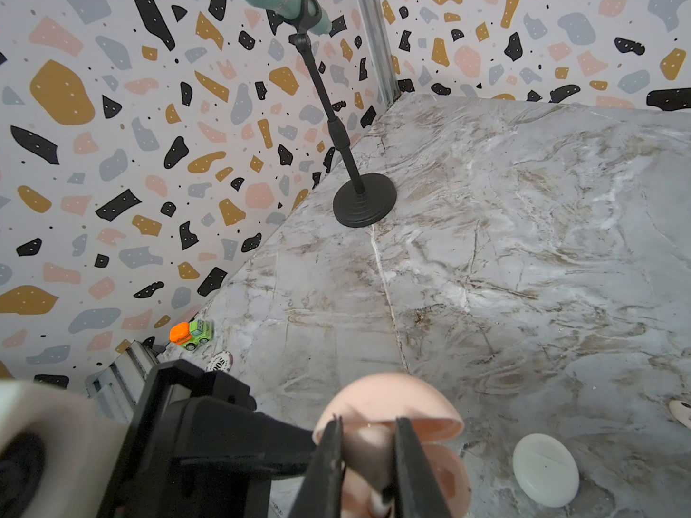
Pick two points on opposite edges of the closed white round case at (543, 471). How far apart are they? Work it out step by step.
Real span ~ 5.0 cm
Edges: (524, 491), (567, 448)
Span in pixels = sqrt((567 - 524)**2 + (491 - 448)**2) = 61 px
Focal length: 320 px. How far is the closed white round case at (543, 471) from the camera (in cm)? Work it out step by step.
Depth = focal length * real span / span in pixels = 320 * 5.0 / 61 = 26.2 cm
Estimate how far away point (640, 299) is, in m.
0.340
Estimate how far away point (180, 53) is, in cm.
47.3
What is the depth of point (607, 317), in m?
0.339
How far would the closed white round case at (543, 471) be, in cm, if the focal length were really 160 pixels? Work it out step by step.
Depth = focal length * real span / span in pixels = 160 * 5.0 / 61 = 13.1 cm
